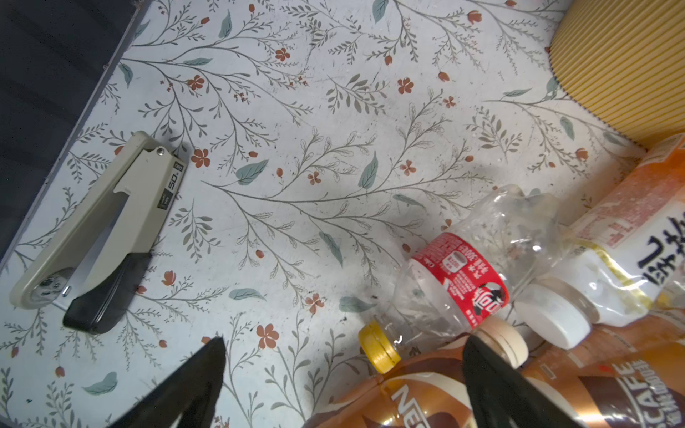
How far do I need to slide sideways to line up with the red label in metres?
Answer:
Roughly 0.079 m right.
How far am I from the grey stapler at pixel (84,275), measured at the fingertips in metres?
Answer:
Roughly 0.224 m.
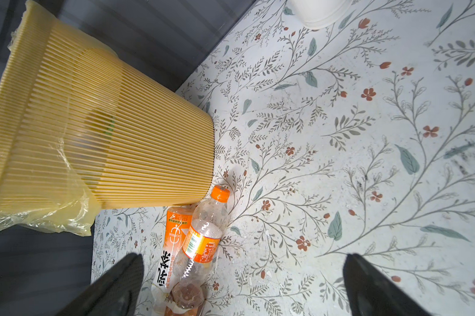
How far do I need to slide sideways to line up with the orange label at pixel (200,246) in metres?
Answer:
Roughly 0.067 m left.
